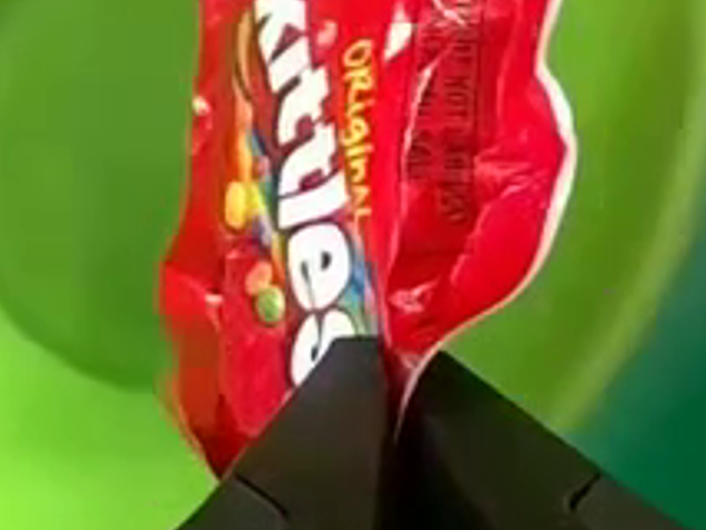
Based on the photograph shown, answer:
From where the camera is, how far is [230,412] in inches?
4.87

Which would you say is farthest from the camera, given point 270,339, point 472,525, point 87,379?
point 87,379

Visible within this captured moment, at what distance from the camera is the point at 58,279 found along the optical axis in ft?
0.753

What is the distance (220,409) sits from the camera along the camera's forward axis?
0.410 feet

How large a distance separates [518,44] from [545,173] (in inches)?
0.49

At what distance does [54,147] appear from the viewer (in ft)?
0.761

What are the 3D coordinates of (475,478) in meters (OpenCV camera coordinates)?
(0.008, 0.015, 0.075)

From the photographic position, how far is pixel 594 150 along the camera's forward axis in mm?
131

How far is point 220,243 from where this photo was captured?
12.6 centimetres

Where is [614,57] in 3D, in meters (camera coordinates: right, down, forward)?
(0.032, -0.025, 0.132)

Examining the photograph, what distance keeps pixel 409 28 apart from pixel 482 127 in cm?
1.4

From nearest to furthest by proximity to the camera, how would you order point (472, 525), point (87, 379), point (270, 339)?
point (472, 525) < point (270, 339) < point (87, 379)

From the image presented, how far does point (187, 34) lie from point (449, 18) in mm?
140

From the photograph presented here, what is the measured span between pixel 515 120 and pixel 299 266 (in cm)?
2.8

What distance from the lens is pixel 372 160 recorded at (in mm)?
108

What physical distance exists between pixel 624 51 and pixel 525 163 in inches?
1.53

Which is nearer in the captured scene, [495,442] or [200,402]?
[495,442]

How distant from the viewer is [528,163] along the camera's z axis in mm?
99

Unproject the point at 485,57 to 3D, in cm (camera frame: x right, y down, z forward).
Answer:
(1.2, -2.0, 10.2)

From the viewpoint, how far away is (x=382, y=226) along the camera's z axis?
10.5 cm

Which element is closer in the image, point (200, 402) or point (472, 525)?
point (472, 525)
